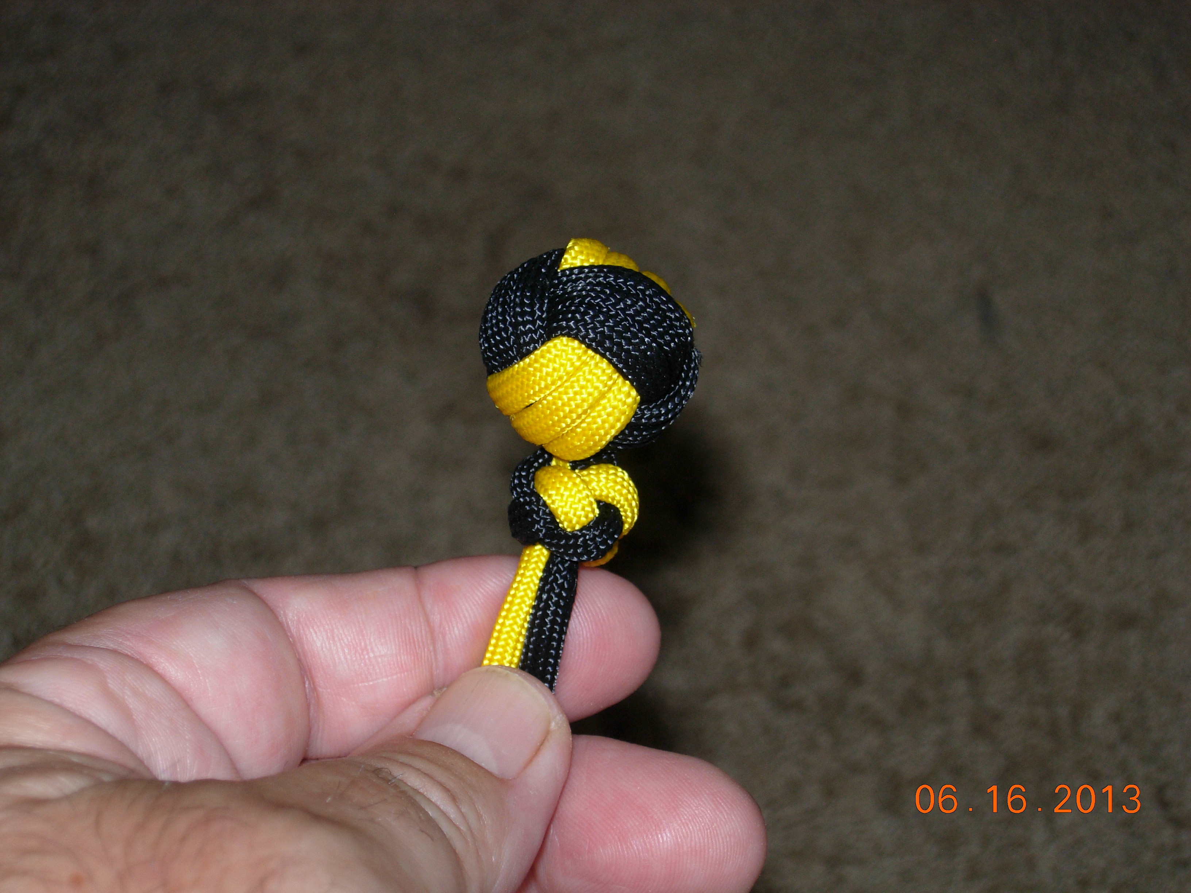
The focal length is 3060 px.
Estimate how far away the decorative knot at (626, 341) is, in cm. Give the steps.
Edges: (507, 274), (679, 416)
Real size ~ 2.6 cm
Size in pixels = sqrt((679 - 507)**2 + (416 - 274)**2) = 223 px
Distance from the camera = focal length * real size / size in pixels = 3060 * 2.6 / 223 = 35.7 cm
